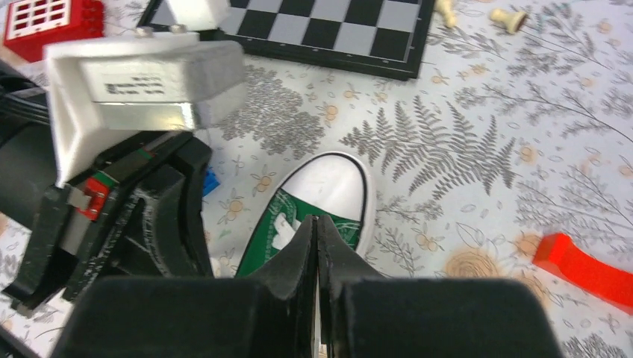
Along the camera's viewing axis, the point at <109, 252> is 14 centimetres out.
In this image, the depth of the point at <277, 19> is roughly 34 centimetres.
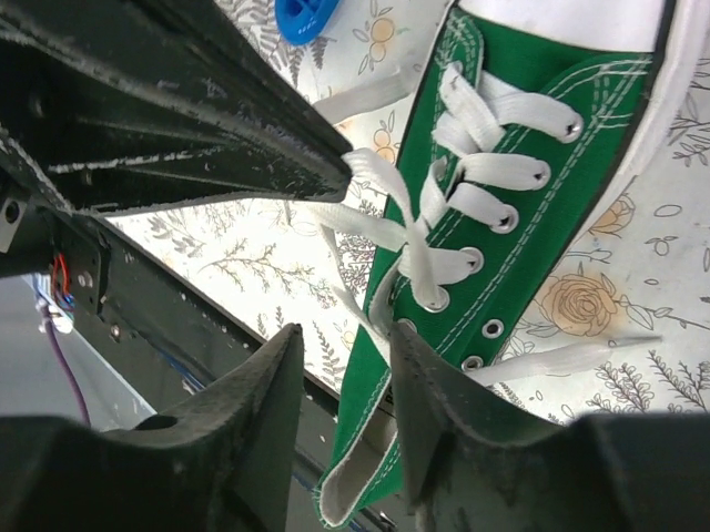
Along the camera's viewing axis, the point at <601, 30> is 14 centimetres out.
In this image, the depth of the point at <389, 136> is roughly 24 centimetres.
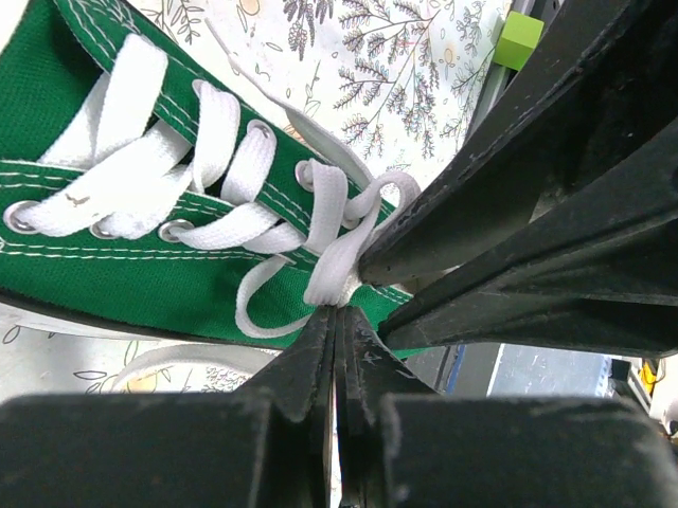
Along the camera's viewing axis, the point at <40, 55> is 10 centimetres out.
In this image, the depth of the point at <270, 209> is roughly 12 centimetres.
